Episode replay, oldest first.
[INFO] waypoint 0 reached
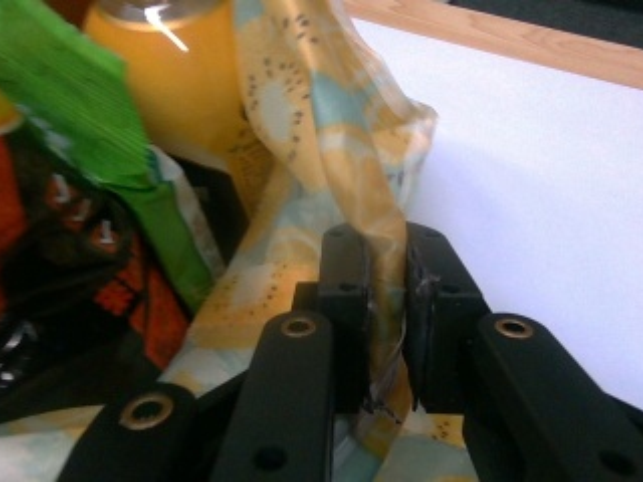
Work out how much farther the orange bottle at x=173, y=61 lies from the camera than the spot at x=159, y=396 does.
2.3 inches

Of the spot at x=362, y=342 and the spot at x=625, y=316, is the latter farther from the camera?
yes

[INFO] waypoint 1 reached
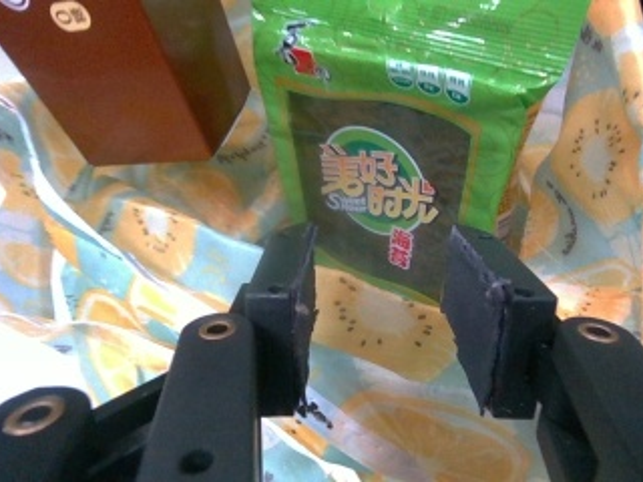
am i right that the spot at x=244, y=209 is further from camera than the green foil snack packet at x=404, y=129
yes

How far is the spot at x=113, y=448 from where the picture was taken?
2.4 inches

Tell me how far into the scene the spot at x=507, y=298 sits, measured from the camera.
2.9 inches

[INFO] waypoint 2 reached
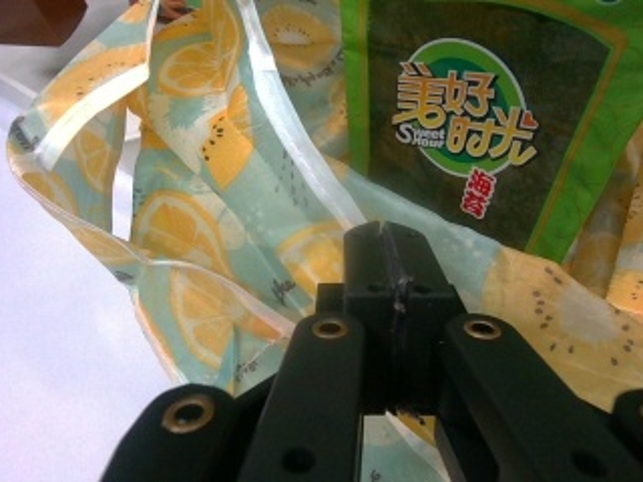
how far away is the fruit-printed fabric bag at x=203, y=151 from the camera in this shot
6.4 inches

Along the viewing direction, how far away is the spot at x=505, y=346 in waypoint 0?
2.6 inches

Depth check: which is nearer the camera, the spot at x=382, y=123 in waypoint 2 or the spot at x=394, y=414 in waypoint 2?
the spot at x=394, y=414 in waypoint 2

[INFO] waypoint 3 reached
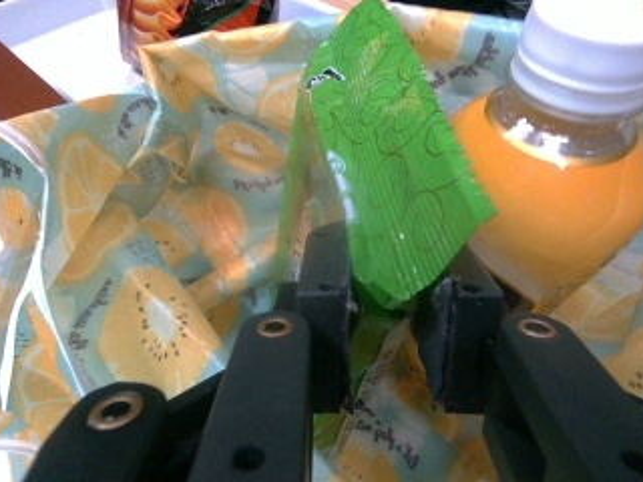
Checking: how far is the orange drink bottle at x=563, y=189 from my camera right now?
4.0 inches

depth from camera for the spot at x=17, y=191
5.4 inches

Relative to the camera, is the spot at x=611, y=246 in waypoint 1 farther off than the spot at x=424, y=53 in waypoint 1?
yes

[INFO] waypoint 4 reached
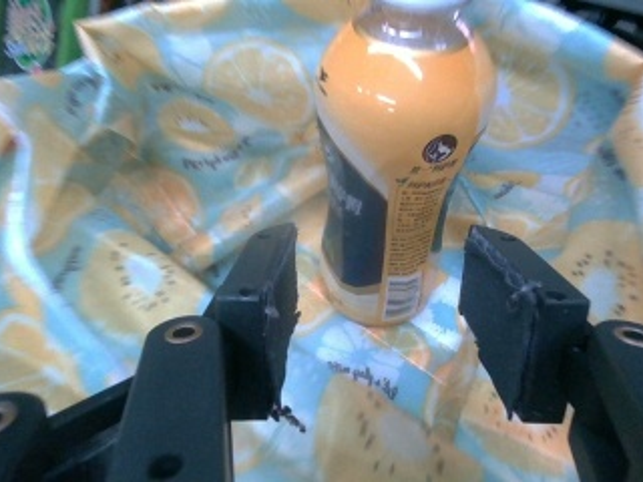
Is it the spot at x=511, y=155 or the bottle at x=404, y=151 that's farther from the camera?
the spot at x=511, y=155

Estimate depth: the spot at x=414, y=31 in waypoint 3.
5.9 inches

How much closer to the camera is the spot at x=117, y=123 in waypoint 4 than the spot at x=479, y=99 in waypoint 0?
4.1 inches

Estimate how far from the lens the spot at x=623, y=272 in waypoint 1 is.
6.3 inches

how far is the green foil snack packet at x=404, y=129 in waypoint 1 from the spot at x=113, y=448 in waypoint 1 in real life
4.9 inches

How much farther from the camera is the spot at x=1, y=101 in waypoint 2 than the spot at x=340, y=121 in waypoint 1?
6.9 inches

